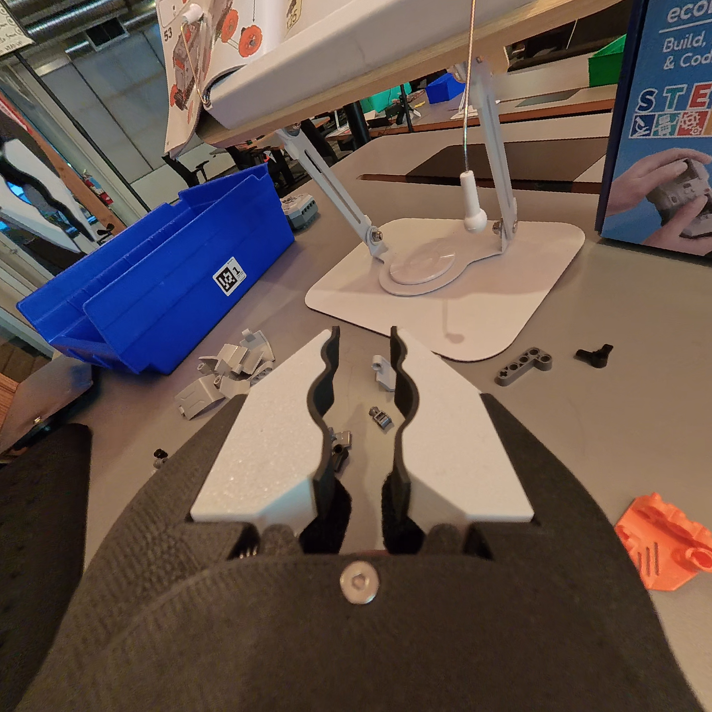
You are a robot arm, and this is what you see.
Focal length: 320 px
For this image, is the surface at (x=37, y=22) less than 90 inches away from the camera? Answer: No.
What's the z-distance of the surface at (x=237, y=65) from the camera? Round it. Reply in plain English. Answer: Roughly 8 inches from the viewpoint.
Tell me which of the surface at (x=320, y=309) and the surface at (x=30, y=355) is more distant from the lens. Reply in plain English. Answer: The surface at (x=30, y=355), by depth.
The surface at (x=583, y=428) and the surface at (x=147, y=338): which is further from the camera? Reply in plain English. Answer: The surface at (x=147, y=338) is the more distant one.
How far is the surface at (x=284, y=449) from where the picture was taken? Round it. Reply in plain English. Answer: Around 3 inches.
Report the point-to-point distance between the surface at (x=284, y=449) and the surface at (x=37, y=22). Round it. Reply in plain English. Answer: It comes to 276 inches.
